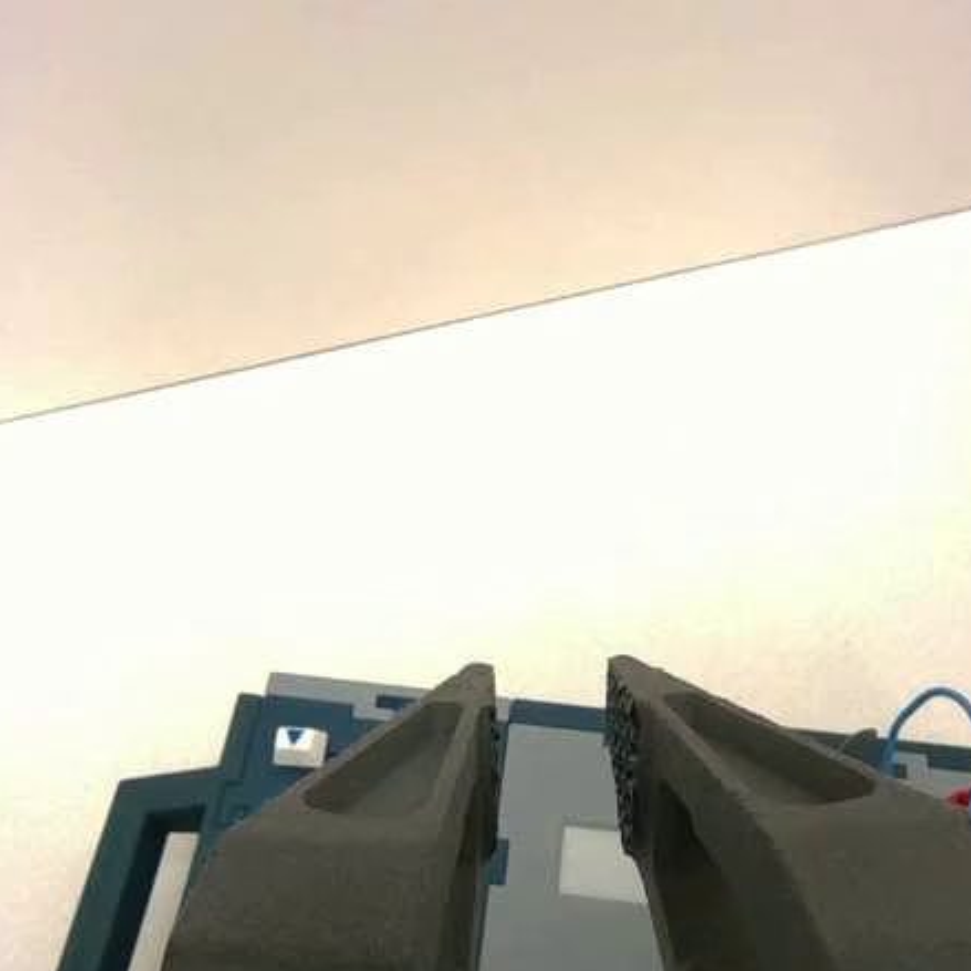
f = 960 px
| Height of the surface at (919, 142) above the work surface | 6.3 cm |
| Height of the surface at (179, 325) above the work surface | 4.3 cm |
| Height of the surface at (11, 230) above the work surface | 12.6 cm |
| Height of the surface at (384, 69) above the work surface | 17.4 cm |
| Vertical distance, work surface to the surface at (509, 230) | 6.2 cm |
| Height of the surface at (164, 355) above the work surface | 2.3 cm |
